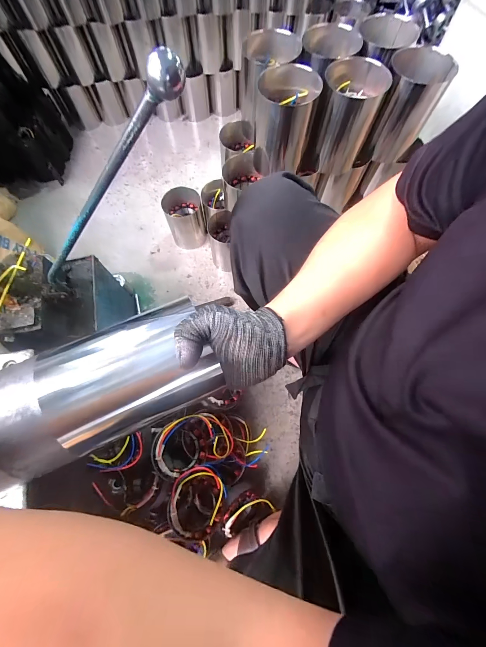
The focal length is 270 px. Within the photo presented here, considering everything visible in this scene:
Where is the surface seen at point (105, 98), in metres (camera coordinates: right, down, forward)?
(-0.556, -0.905, 1.056)

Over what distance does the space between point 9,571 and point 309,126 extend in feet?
2.303

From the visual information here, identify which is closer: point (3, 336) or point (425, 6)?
point (3, 336)

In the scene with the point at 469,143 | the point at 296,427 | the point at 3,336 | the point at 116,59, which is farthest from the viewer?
the point at 116,59

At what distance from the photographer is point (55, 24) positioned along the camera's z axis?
854 millimetres

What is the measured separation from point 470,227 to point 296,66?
21.07 inches

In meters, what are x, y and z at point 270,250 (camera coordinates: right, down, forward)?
(0.039, -0.106, 0.385)

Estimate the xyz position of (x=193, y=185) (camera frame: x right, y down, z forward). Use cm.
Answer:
(-19.9, -54.9, 105.3)

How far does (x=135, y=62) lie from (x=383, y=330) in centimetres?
129.5

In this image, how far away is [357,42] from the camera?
0.556 m

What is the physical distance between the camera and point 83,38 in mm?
896

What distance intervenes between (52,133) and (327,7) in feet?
3.443

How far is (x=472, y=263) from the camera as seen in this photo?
193 millimetres

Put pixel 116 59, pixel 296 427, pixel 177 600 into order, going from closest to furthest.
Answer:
1. pixel 177 600
2. pixel 296 427
3. pixel 116 59

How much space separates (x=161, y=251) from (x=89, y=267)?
0.334 m

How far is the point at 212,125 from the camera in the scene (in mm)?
1124

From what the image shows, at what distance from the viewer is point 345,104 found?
509 mm

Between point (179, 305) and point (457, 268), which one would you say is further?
point (179, 305)

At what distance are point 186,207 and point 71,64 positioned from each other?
0.704 meters

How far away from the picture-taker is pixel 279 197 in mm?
369

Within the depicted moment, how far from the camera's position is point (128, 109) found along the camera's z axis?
1.110m

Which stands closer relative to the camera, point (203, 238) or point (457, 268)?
point (457, 268)

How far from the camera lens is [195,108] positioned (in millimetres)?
1139
